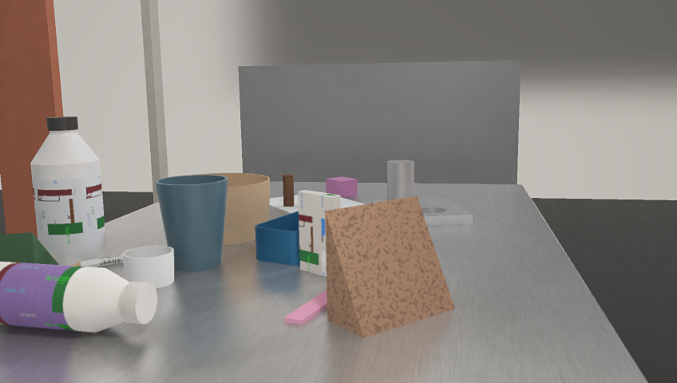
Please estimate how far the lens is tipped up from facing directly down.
80 degrees
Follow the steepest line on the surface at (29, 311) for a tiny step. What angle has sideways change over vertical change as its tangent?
9 degrees
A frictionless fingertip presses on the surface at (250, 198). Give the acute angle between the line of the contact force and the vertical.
88 degrees
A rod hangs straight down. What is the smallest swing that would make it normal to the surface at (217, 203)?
83 degrees
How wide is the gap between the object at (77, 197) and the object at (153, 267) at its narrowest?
9 centimetres
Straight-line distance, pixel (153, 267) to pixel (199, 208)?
7 centimetres
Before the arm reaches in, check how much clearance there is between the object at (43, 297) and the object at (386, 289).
13 centimetres
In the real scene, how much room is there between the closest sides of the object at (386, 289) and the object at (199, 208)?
18 centimetres
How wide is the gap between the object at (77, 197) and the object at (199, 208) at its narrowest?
8 centimetres
